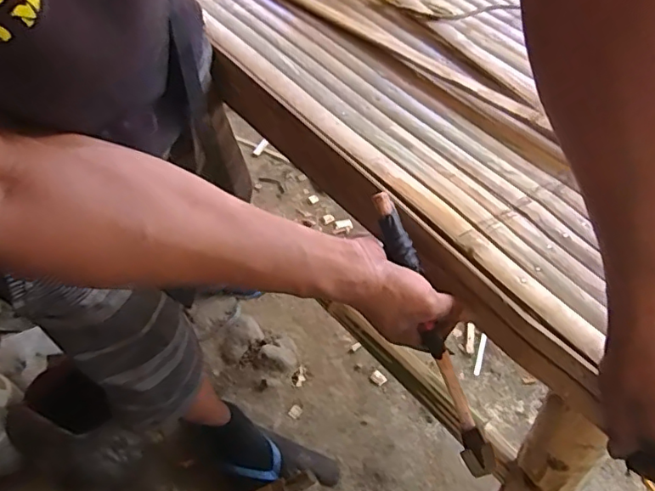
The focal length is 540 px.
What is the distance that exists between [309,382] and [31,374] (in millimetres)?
574

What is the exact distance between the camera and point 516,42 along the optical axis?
66.2 cm

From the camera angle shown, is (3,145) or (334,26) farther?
(334,26)

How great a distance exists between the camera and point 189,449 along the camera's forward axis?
110.0 centimetres

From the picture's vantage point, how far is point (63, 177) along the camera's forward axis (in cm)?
30.8

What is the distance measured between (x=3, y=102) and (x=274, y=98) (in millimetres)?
349

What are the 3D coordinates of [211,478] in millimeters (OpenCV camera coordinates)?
(-225, 460, 1058)

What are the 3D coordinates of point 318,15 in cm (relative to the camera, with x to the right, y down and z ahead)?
(-1.0, -28.8, 70.6)

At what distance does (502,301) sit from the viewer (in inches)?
17.08

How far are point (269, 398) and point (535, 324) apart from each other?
2.825 ft

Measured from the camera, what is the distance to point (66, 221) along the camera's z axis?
11.89 inches

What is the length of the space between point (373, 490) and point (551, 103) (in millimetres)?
968

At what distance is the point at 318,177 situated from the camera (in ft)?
1.899

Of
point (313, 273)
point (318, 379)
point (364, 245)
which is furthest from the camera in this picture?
point (318, 379)

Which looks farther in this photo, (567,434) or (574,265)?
(567,434)

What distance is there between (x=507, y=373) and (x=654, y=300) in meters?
0.991

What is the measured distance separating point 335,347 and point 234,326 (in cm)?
24.1

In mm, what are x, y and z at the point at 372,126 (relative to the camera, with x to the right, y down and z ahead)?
(48, -121, 565)

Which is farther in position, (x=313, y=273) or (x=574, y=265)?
(x=574, y=265)

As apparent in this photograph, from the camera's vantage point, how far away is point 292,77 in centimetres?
61.8

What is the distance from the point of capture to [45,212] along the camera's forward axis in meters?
0.297

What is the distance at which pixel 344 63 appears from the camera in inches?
25.25

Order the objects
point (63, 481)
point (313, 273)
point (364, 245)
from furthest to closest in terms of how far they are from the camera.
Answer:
point (63, 481) > point (364, 245) > point (313, 273)
